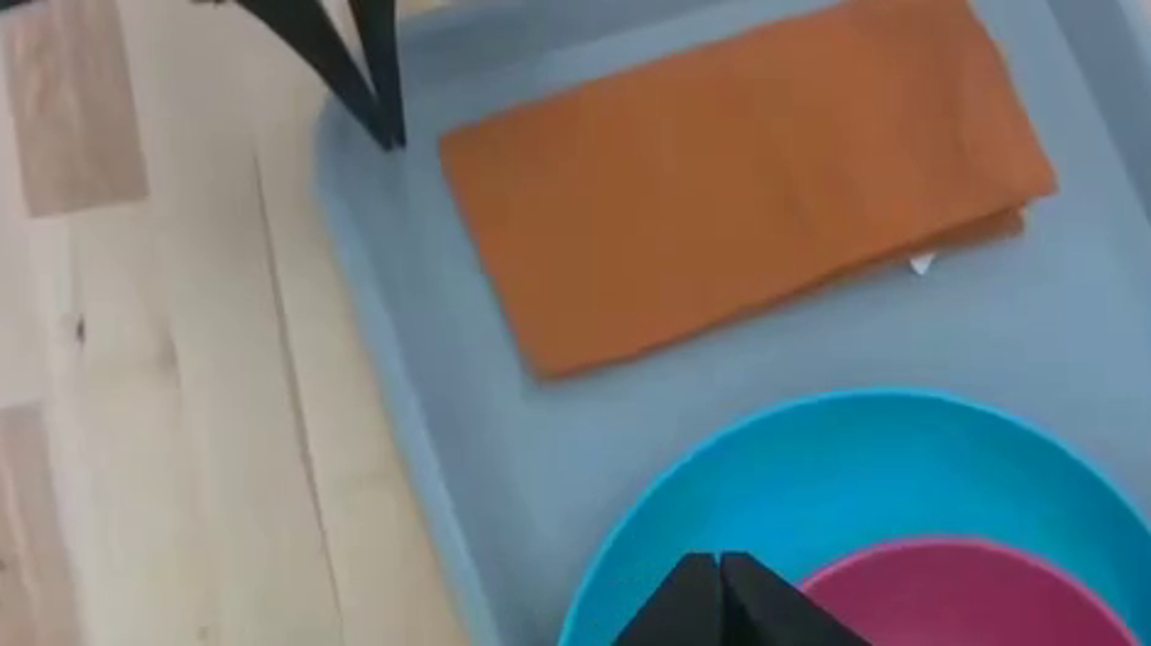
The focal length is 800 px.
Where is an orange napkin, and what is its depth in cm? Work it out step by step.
Position in the image: (809, 150)
Edges: (483, 261), (1012, 89)
Span in pixels = sqrt((1012 - 483)^2 + (261 - 89)^2) = 556 px
Physical span ≈ 23.8 cm
Distance from the camera = focal length * physical span / span in pixels = 800 * 23.8 / 556 = 34.2 cm
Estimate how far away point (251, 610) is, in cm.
29.9
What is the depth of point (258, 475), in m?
0.306
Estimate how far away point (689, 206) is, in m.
0.327
